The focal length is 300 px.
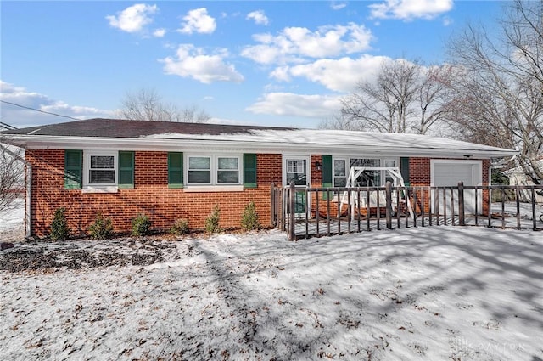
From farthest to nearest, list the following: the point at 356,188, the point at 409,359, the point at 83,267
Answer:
the point at 356,188 → the point at 83,267 → the point at 409,359

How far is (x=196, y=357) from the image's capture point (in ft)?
8.63

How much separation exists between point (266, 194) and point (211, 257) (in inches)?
167

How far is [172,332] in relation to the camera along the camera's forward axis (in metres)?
3.03

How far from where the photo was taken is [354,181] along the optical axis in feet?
32.7

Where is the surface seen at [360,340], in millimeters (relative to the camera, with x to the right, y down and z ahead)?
(850, 1530, 2877)

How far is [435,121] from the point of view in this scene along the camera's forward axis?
29.5 meters

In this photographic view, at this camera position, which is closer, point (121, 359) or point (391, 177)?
point (121, 359)

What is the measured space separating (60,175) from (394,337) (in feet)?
28.7

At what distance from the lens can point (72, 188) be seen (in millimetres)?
8141

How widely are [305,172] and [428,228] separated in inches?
165

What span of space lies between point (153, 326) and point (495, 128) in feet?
61.5

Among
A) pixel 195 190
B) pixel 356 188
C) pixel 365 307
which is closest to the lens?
pixel 365 307

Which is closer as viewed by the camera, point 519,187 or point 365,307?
point 365,307

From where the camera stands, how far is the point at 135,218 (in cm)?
827

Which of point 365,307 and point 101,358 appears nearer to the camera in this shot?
point 101,358

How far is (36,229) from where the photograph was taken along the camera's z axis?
784cm

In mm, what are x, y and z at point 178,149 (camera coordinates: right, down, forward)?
(-2739, -901, 8844)

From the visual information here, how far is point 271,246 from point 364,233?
2.33 m

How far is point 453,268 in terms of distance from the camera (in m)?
4.64

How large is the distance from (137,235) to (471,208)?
12.0 m

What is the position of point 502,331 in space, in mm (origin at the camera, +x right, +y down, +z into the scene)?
(2311, 1510, 2998)

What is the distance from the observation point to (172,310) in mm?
3500
